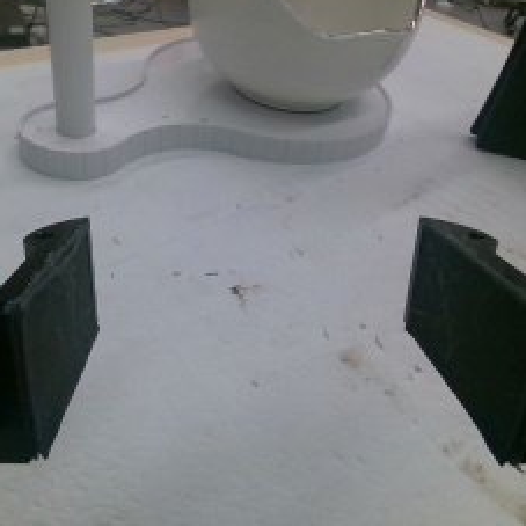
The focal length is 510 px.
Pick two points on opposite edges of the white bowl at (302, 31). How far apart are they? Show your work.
Actual size: about 11.8 cm
Edges: (198, 40), (408, 40)
Size in pixels = 408 - 198 = 210 px
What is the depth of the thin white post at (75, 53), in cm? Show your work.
Actual size: about 1.8 cm
Edges: (51, 54), (90, 53)
Size in pixels = sqrt((90 - 51)^2 + (54 - 53)^2) = 39 px
Depth = focal length * actual size / size in pixels = 510 * 1.8 / 39 = 23.5 cm
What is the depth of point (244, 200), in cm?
25.8
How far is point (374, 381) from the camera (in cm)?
18.3
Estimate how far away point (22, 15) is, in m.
2.07
